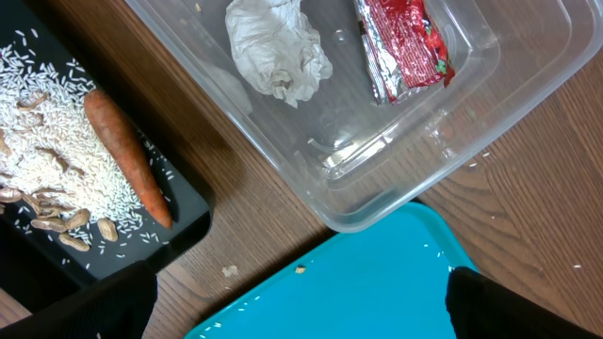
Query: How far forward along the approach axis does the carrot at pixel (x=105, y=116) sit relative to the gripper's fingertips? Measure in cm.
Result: The forward distance from the fingertips along the approach axis to the carrot at pixel (x=105, y=116) is 15.6 centimeters.
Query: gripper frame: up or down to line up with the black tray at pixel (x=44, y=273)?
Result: To aim directly at the black tray at pixel (x=44, y=273), the end effector must shift, in its own frame, down.
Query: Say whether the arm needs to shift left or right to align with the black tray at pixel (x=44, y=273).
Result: With the gripper as reference, the black tray at pixel (x=44, y=273) sits to the left.
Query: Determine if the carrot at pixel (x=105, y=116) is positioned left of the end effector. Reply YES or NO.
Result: YES
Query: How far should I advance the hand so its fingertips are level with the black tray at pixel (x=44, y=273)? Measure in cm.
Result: Measured along the approach axis, the fingertips are short of the black tray at pixel (x=44, y=273) by 14.0 centimeters.
